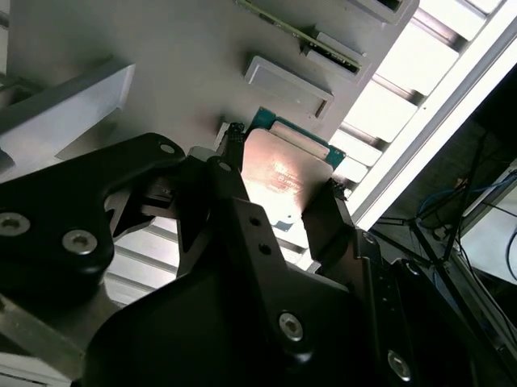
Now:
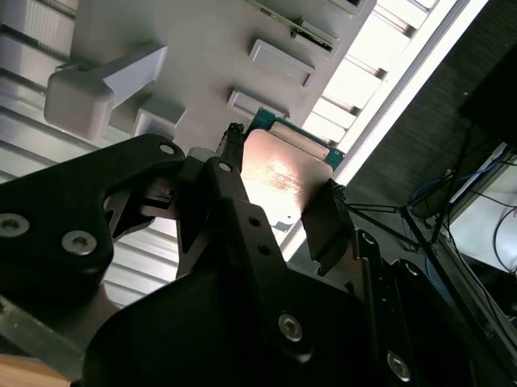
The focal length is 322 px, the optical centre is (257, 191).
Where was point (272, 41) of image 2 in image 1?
[276, 59]
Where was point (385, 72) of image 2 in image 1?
[423, 97]
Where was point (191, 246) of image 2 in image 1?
on the gripper
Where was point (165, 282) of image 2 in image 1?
hidden
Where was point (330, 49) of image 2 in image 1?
[355, 70]
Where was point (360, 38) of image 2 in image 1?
[393, 53]
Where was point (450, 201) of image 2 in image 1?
[463, 214]
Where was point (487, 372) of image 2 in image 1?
on the gripper
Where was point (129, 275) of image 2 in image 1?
hidden
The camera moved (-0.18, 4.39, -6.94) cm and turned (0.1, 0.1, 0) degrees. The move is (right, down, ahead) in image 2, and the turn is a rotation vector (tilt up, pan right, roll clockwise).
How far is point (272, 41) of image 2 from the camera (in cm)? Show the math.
In image 1: (276, 59)
Lens distortion: small
Corrected for the turn = (276, 59) rotated by (-0.1, -0.1, 0) degrees = (275, 60)
Disparity in y = 60 - 41 = 19 px
Pixels from centre = 60 - 191 = -131 px
Depth = (focal length * move down - pixels from centre * move ahead) / disparity = (322 * 4.39 - (-131) * (-6.94)) / 19 = (1413.58 - 909.14) / 19 = 504.44 / 19 = 26.5 cm
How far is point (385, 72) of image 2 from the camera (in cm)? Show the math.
In image 1: (423, 97)
Lens distortion: small
Corrected for the turn = (423, 97) rotated by (-0.1, -0.1, 0) degrees = (422, 98)
Disparity in x = 422 - 385 = 37 px
Pixels from centre = 422 - 257 = 165 px
Depth = (focal length * move right - pixels from centre * move ahead) / disparity = (322 * (-0.18) - 165 * (-6.94)) / 37 = (-57.96 - (-1145.1)) / 37 = 1087.14 / 37 = 29.4 cm
